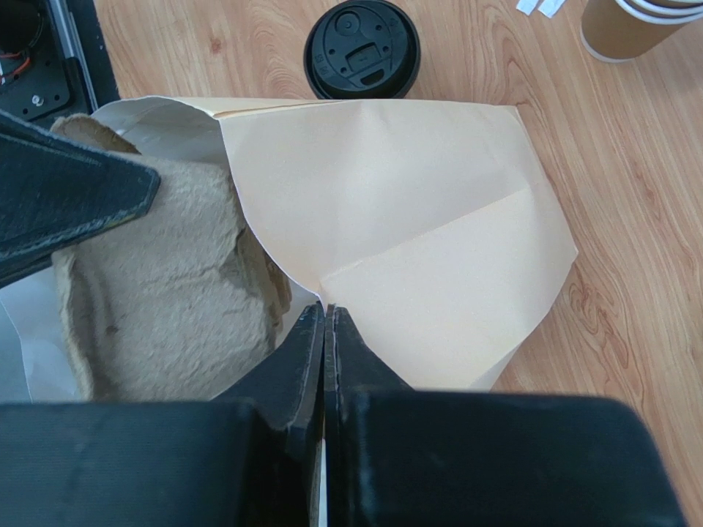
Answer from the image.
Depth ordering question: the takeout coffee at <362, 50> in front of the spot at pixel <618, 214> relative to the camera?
yes

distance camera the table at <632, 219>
approx. 41.8 cm

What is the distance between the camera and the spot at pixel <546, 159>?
approx. 42.9 cm

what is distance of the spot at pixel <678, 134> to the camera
approx. 41.6 cm

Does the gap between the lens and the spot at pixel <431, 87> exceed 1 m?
no

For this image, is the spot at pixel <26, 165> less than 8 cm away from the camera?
no

